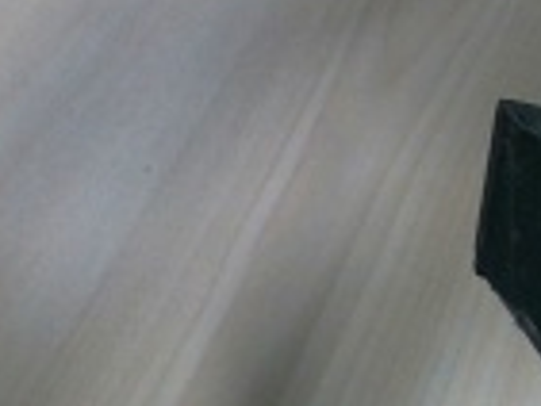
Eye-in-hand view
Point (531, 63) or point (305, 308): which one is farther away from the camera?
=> Point (531, 63).
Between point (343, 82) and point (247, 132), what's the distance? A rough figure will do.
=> 3cm.
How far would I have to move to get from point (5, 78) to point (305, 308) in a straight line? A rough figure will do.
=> 10cm.
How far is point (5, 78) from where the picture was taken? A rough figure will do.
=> 21cm.
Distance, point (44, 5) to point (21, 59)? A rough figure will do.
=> 2cm.
